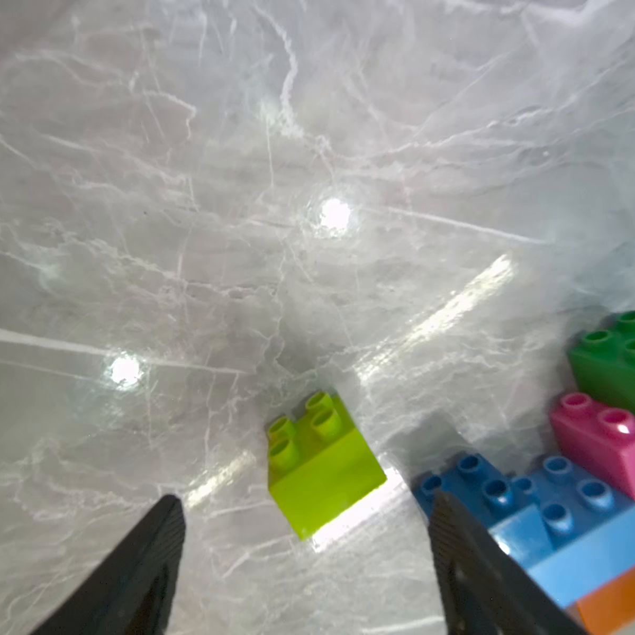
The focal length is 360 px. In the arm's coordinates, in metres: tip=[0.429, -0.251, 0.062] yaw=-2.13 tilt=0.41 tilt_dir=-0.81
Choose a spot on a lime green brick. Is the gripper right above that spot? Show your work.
Lime green brick: at (325, 470)
Going straight down, the gripper lands at: (304, 486)
Offset right in the picture ≈ 0.007 m
Offset up in the picture ≈ 0.004 m
Picture right, in the arm's axes = (cos(yaw), sin(yaw)) = (cos(-2.13), sin(-2.13)) = (-0.531, -0.848)
Picture up, in the arm's axes = (-sin(yaw), cos(yaw)) = (0.848, -0.531)
Move = offset right × picture right + offset up × picture up = 0.007 × (-0.531, -0.848) + 0.004 × (0.848, -0.531) = (0.000, -0.008) m
Target = tip + move = (0.429, -0.251) + (0.000, -0.008) = (0.429, -0.259) m
Length of the move = √(0.000² + (-0.008)²) = 0.008 m
Lined up (within 0.02 m)? 0.008 < 0.02, so yes
